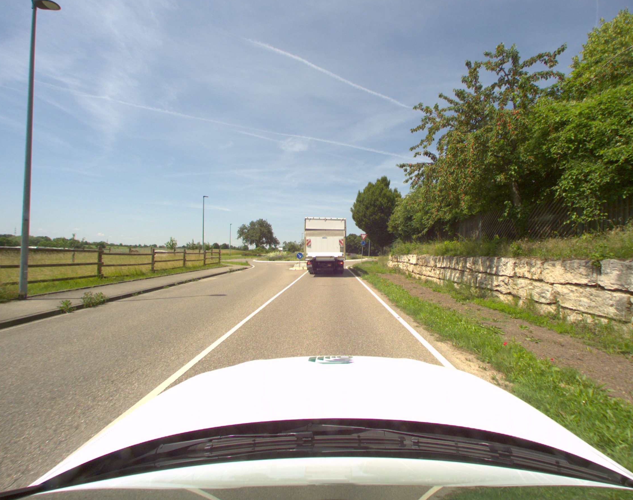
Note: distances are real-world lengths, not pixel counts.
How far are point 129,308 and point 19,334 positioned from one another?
231 centimetres

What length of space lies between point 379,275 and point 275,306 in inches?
438

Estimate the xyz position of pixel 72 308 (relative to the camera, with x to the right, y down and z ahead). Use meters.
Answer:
(-6.16, 1.45, 7.14)

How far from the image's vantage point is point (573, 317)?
530cm

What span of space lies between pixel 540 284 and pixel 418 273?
8.95 meters

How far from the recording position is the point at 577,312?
205 inches

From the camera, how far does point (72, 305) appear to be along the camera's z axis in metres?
7.17

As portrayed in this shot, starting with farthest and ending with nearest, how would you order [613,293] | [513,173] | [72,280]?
[72,280], [513,173], [613,293]

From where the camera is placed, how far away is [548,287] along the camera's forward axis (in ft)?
19.8

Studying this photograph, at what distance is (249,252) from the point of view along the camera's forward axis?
73.6 m

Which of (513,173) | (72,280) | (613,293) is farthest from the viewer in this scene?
(72,280)

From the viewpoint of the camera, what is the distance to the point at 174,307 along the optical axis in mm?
7362

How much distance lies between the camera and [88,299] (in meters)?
7.71

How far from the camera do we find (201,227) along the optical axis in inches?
1345

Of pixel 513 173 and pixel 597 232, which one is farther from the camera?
pixel 513 173

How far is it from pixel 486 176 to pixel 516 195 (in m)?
1.43

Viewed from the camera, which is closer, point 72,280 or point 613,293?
point 613,293

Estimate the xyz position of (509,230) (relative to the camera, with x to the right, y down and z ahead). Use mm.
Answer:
(7604, -745, 10485)

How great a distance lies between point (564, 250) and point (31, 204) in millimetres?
13636

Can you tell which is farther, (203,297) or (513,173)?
(203,297)

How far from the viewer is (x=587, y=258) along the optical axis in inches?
206

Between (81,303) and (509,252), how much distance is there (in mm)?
12046

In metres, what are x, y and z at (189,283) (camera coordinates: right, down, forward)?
(-6.14, 1.61, 13.43)
